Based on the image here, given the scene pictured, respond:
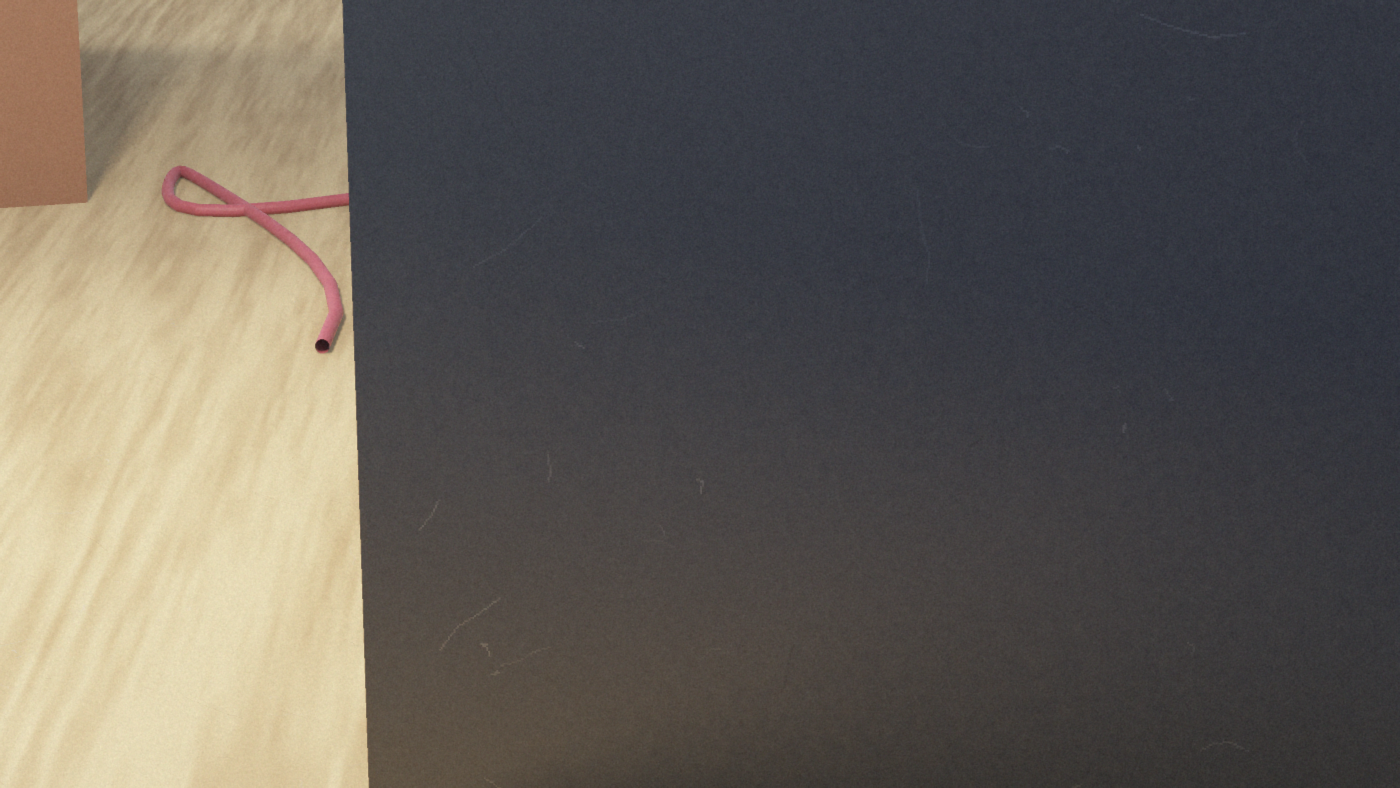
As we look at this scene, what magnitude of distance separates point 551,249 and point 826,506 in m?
0.066

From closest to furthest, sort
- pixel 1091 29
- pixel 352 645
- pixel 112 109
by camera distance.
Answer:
pixel 1091 29 → pixel 352 645 → pixel 112 109

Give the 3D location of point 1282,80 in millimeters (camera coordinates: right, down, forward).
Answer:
(97, -52, 583)

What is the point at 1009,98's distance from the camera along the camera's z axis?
1.940ft

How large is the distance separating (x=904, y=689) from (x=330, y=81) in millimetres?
898

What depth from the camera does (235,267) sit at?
3.659 ft

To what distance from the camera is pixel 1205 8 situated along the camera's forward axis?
1.910 ft

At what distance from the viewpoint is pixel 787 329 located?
1.993ft

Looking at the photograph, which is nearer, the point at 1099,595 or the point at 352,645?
the point at 1099,595

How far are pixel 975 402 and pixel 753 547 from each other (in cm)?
4.8

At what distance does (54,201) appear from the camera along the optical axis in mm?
1219

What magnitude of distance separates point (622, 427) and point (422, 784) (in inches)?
3.09

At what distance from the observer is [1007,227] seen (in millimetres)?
597

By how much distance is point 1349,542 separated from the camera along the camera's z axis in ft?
1.970

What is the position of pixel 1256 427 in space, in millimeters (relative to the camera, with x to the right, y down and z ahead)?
(95, 6, 598)

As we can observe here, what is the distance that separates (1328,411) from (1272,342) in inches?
0.60

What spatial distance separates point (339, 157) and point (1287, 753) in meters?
0.747

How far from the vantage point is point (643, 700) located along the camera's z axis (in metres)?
0.629

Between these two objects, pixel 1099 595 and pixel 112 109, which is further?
pixel 112 109

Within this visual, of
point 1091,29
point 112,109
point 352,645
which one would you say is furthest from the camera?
point 112,109

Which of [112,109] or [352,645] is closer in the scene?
[352,645]

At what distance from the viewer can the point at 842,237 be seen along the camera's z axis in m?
0.602

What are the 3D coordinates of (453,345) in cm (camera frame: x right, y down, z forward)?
(-4.3, -0.9, 61.8)
